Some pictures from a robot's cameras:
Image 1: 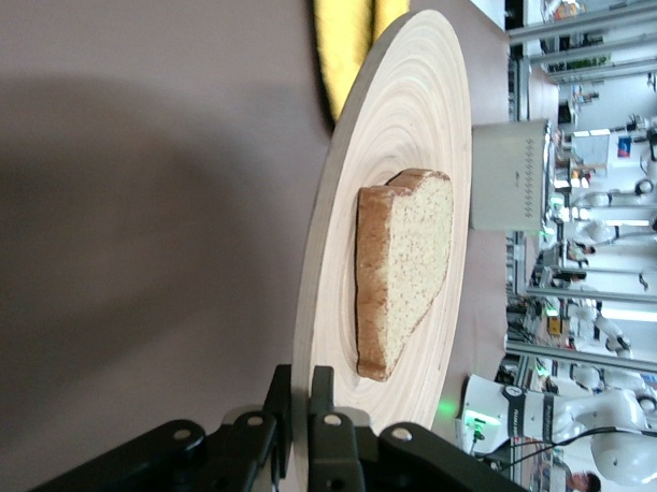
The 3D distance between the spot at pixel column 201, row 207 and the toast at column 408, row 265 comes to 0.16 meters.
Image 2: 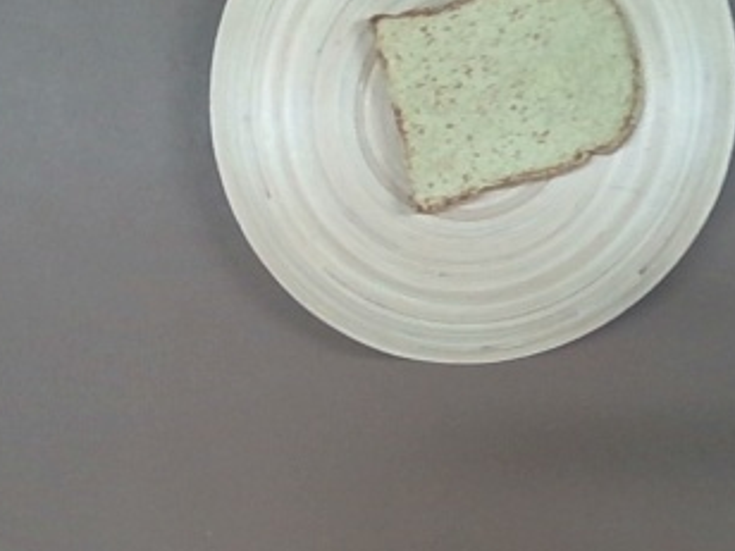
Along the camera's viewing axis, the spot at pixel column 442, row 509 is 0.61 meters out.
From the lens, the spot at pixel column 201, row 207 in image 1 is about 0.31 meters away.
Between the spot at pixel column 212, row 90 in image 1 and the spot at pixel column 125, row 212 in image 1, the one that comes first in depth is the spot at pixel column 125, row 212 in image 1.
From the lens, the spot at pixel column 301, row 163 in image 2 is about 0.57 meters away.
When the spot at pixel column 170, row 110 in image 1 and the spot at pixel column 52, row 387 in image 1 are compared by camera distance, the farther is the spot at pixel column 170, row 110 in image 1.
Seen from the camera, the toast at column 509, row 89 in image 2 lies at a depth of 0.55 meters.
